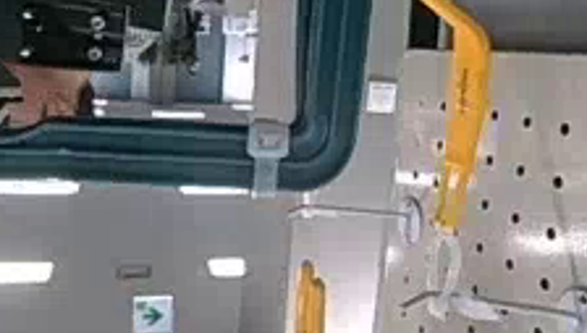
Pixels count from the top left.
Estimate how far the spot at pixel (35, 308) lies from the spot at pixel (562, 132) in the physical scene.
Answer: 3.14 m
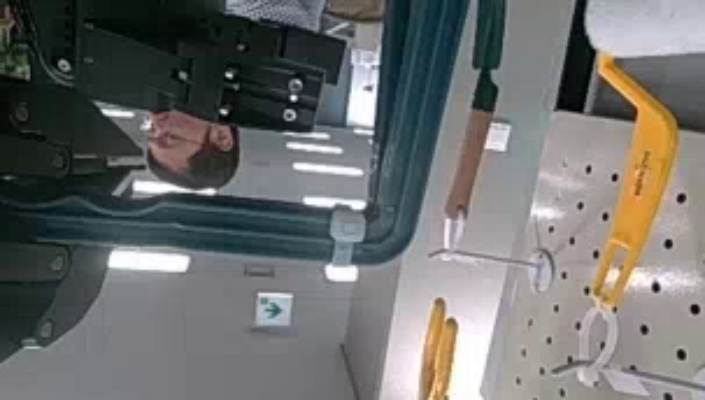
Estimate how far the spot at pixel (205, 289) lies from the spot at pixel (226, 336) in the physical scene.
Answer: 0.44 m
